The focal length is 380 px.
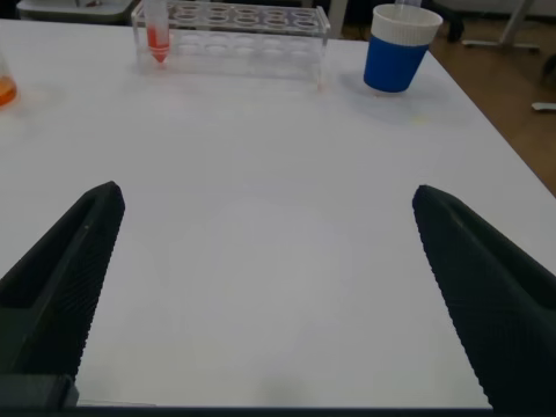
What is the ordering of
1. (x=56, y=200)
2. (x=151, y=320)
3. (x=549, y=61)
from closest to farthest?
(x=151, y=320) → (x=56, y=200) → (x=549, y=61)

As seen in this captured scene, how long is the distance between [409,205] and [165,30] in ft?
1.17

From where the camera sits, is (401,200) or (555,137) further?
(555,137)

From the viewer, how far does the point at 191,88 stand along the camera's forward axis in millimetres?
468

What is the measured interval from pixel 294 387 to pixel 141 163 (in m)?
0.24

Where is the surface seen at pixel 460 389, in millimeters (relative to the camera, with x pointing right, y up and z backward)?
(109, -109, -235)

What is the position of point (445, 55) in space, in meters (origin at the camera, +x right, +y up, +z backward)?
(1.132, 1.046, -2.681)

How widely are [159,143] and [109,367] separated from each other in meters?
0.23

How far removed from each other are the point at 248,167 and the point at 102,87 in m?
0.23

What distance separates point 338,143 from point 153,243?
0.23 m

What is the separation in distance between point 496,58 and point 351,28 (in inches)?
39.91

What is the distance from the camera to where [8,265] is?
0.819 feet

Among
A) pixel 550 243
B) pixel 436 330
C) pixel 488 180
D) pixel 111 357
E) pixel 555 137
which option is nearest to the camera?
pixel 111 357

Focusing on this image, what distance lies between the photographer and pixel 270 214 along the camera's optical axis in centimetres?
32.2

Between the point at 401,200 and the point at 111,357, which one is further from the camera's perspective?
the point at 401,200

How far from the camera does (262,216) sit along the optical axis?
319 millimetres

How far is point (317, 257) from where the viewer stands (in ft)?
0.96

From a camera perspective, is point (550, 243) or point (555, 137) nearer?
point (550, 243)

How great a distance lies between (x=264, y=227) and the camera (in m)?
0.31

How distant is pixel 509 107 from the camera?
7.181 feet

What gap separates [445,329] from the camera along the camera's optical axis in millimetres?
264

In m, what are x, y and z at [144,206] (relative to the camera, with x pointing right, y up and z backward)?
(-0.114, 0.002, -0.310)

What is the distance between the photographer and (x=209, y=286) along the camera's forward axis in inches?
10.31
